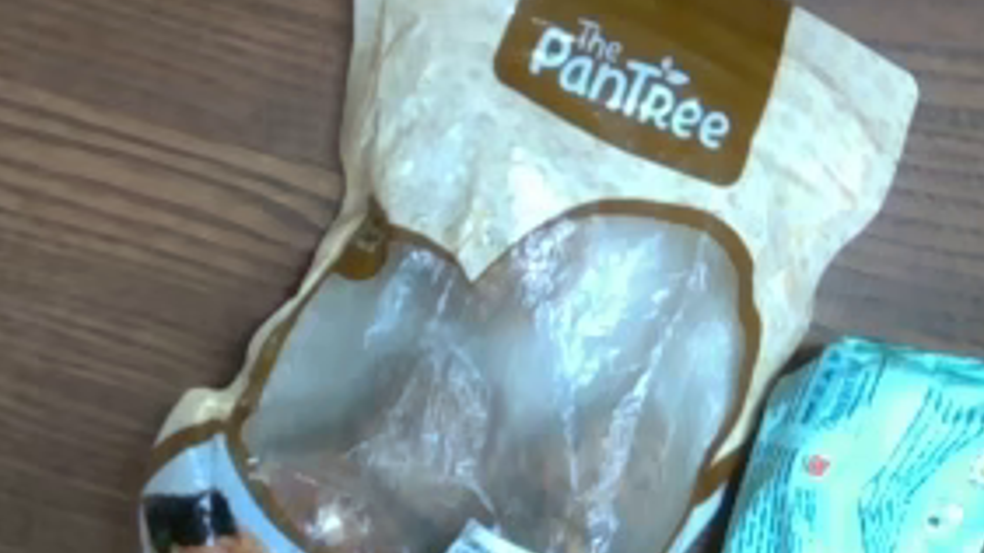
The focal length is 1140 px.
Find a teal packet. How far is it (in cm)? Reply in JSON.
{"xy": [912, 439], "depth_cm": 28.6}
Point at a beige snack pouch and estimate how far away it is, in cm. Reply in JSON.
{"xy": [428, 502], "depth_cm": 27.4}
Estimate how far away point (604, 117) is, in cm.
28.4
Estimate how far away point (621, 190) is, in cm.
28.3
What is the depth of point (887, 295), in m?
0.321
